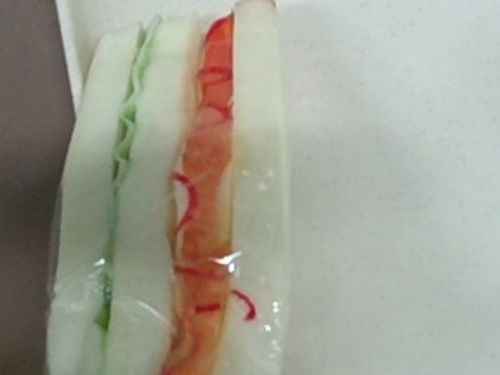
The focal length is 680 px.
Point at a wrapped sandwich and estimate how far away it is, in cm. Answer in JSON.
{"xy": [179, 282], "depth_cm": 12.2}
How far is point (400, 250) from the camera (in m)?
0.21
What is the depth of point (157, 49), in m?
0.16
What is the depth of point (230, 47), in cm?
15.6
